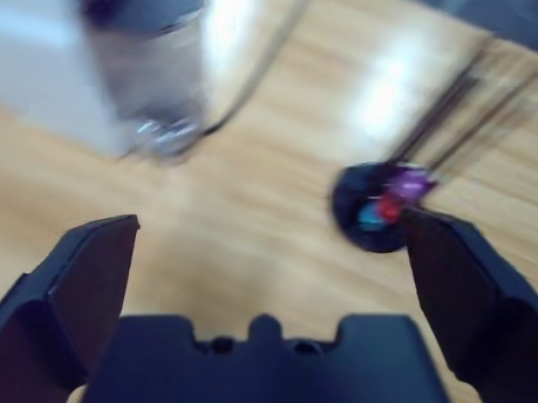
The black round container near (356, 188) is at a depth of 15.4 inches.
